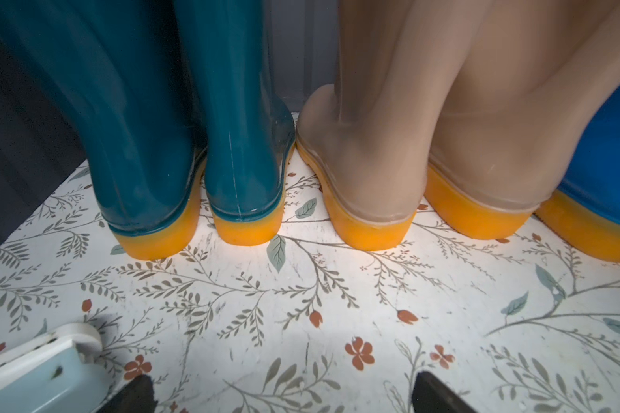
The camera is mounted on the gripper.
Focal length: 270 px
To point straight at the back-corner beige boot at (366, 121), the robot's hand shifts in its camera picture up.
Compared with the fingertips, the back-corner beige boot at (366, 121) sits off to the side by 2.0 inches right.
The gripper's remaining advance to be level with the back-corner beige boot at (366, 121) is 4.2 inches.
